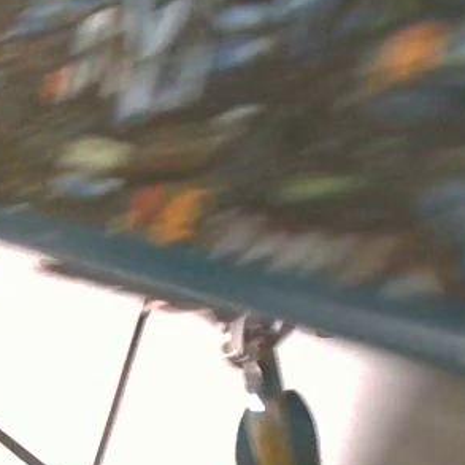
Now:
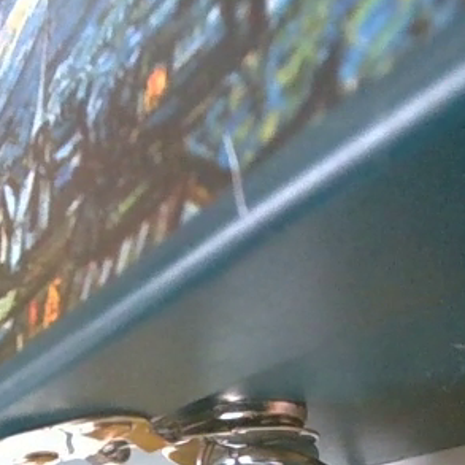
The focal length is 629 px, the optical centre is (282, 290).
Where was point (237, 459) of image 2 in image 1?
moved
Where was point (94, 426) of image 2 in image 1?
moved
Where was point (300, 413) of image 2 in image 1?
moved
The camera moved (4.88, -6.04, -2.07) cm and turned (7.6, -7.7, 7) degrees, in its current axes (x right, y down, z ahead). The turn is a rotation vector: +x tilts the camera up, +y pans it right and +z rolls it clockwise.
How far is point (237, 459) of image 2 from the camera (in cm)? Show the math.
Same point in image 1: it moved, so can't triangulate
Estimated depth ~ 7.2 cm
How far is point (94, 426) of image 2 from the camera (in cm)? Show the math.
Same point in image 1: it moved, so can't triangulate
Estimated depth ~ 6.5 cm
